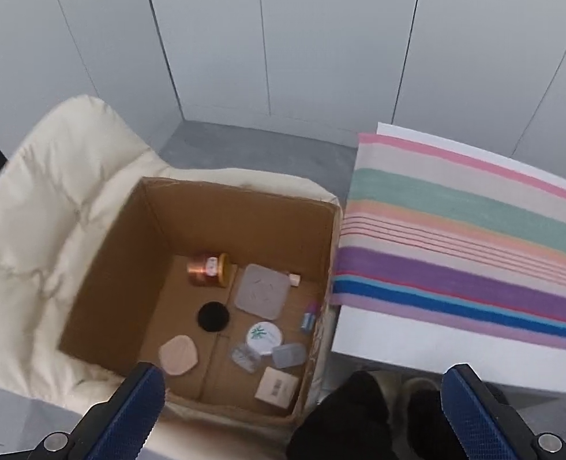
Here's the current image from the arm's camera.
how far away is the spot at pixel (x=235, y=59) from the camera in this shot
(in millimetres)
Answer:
1168
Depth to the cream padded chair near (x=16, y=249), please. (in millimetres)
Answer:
433
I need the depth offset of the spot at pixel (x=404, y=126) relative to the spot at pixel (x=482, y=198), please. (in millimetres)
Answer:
528
